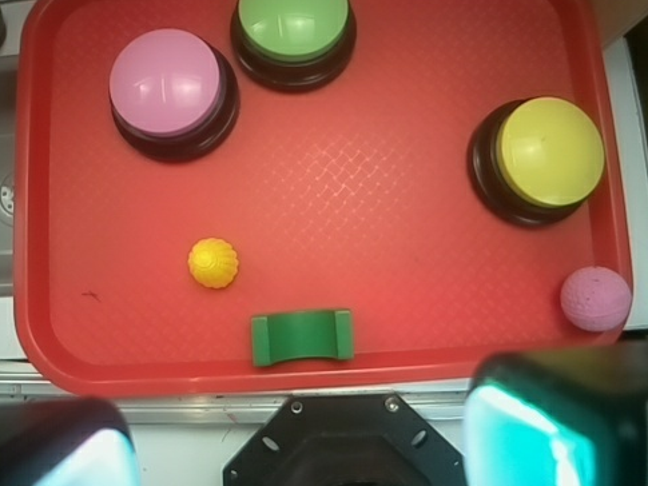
Camera-to-point at (465, 251) range? I need it in centimeters. Round it.
About 31 cm from the camera.
How far apart are the point at (465, 251) and the point at (270, 224) in real space, point to point? I need it in centimeters. Round it.
My estimate is 13 cm.
Compute the norm of the vector from the point at (524, 31) to the point at (102, 108). I need it in centimeters. Round it.
It's about 31 cm.
What's the distance from my viewpoint to the point at (524, 31)? I need it in centimeters. Round it.
Estimated at 33 cm.
